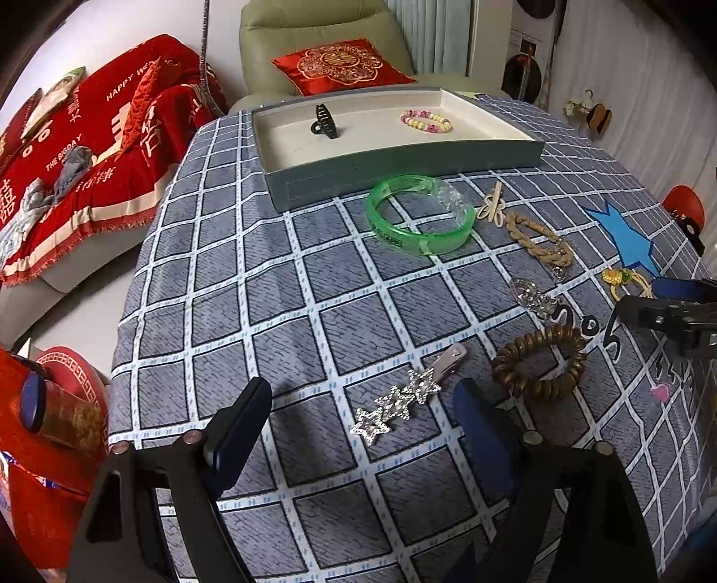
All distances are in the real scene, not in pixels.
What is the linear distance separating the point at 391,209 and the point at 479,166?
0.376 ft

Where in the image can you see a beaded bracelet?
[426, 120]

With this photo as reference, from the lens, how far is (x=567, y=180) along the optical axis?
0.781 ft

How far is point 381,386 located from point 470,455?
54mm

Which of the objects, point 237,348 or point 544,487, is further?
point 237,348

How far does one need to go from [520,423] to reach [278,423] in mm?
117

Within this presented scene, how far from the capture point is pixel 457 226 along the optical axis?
18.3 centimetres

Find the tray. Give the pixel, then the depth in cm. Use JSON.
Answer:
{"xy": [403, 168], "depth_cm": 20.0}

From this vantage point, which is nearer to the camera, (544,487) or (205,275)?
(544,487)

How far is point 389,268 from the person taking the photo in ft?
0.531

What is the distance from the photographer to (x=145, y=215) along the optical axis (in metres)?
0.691

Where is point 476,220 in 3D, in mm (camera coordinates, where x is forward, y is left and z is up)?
(186, -85, 64)

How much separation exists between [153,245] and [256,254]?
0.358 feet

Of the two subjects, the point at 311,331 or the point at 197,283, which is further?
the point at 197,283

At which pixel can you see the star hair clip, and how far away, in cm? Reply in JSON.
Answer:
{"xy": [405, 401], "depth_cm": 12.0}

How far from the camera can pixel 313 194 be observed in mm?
192

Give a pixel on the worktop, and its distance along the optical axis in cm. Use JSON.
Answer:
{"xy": [251, 287], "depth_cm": 16.0}

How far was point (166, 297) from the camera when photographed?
0.509ft

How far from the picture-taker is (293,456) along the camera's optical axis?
0.358ft

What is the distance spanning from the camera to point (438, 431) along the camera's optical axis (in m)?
0.111

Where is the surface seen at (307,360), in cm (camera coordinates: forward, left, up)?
(13.3, 2.7, -2.7)

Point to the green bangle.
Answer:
(419,215)
